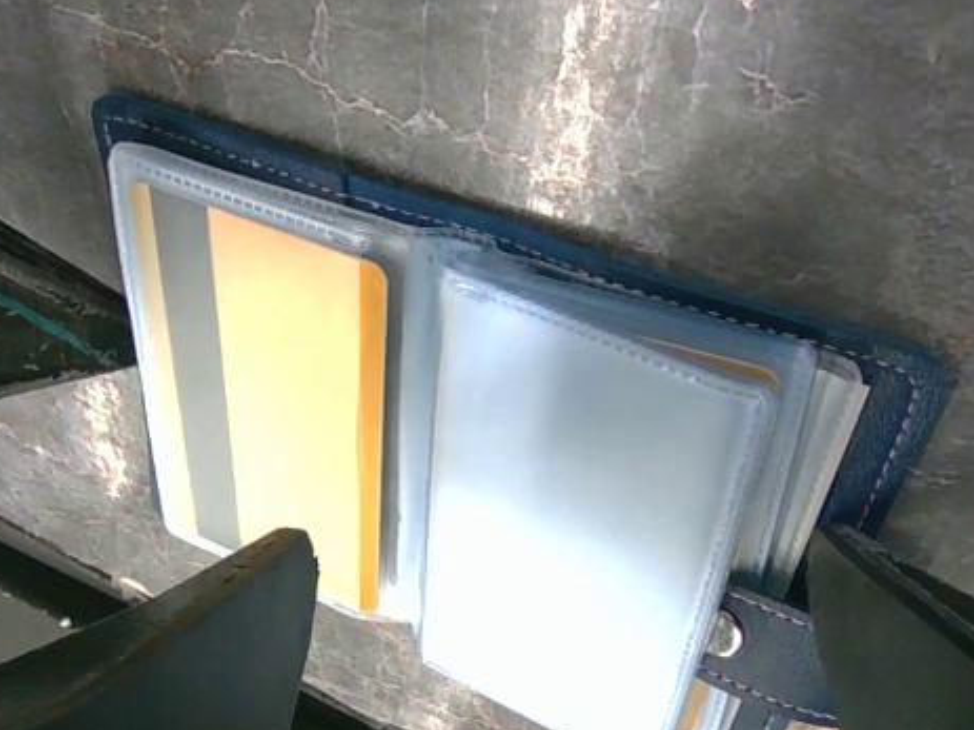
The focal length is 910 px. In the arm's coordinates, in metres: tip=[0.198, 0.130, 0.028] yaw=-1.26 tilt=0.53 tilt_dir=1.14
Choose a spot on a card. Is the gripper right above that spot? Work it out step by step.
Card: at (295, 383)
Where the gripper would land: (580, 521)
Gap right in the picture ~ -0.058 m
Gap up in the picture ~ 0.015 m
Picture right, in the arm's axes = (cos(yaw), sin(yaw)) = (cos(-1.26), sin(-1.26)) = (0.306, -0.952)
Picture up, in the arm's axes = (-sin(yaw), cos(yaw)) = (0.952, 0.306)
Move = gap right * picture right + gap up * picture up = -0.058 * (0.306, -0.952) + 0.015 * (0.952, 0.306) = (-0.003, 0.060) m
Goal = tip + move = (0.198, 0.130) + (-0.003, 0.060) = (0.195, 0.190) m
Distance to move = sqrt((-0.003)**2 + 0.060**2) = 0.060 m
Lined up (within 0.02 m)? 0.060 >= 0.02, so no
